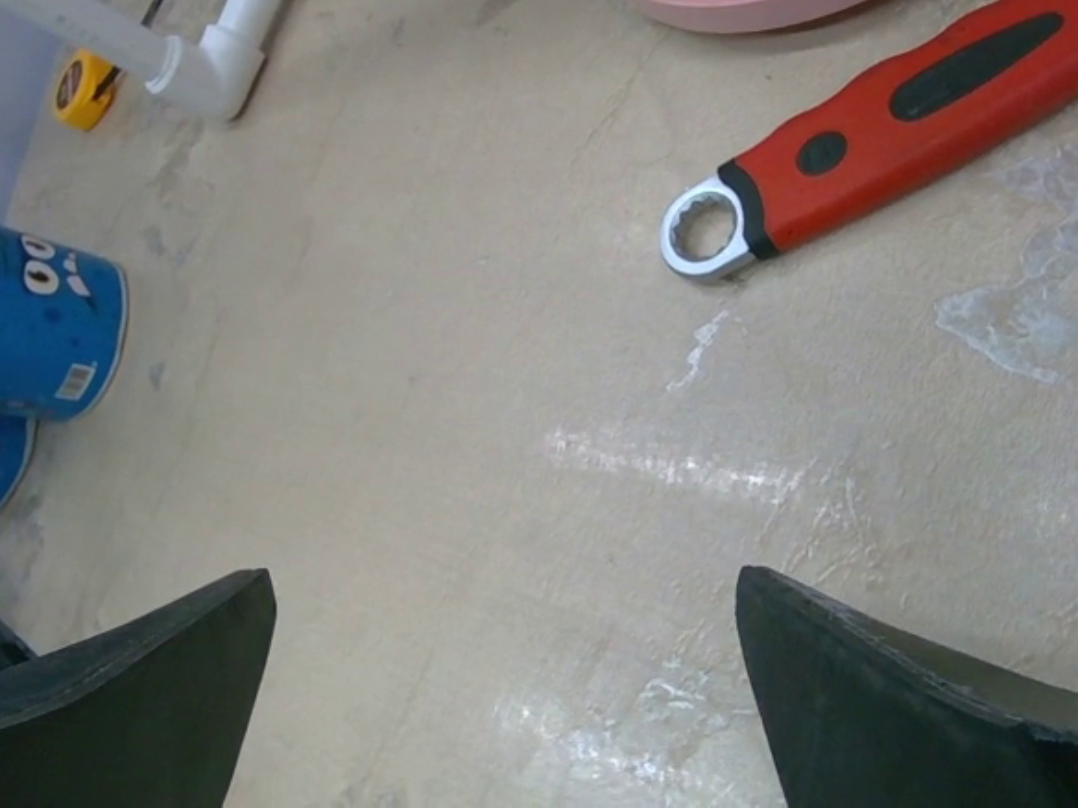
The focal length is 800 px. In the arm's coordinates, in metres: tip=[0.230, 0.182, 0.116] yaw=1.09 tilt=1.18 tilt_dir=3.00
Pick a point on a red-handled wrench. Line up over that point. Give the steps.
Red-handled wrench: pixel (1027, 52)
Spot straight below the gripper: (740, 596)
Error right in the image ≈ 0.096 m
Error up in the image ≈ 0.123 m
Image right, in the arm's axes = (cos(yaw), sin(yaw)) = (cos(1.09), sin(1.09)) = (0.462, 0.887)
Image up, in the arm's axes = (-sin(yaw), cos(yaw)) = (-0.887, 0.462)
Move = error right × image right + error up × image up = 0.096 × (0.462, 0.887) + 0.123 × (-0.887, 0.462) = (-0.065, 0.142) m
New position = tip + move = (0.230, 0.182) + (-0.065, 0.142) = (0.165, 0.324) m
Distance to move = √((-0.065)² + 0.142²) = 0.156 m
Lined up before moving (within 0.02 m)? 0.156 ≥ 0.02, so no
